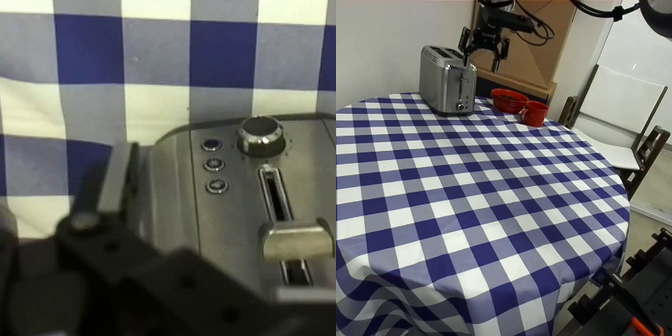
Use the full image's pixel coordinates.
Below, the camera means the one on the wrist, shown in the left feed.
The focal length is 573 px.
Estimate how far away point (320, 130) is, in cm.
33.0
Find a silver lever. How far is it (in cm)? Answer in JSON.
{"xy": [298, 241], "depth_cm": 24.7}
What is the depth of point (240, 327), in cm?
8.2
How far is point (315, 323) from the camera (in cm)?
8.1
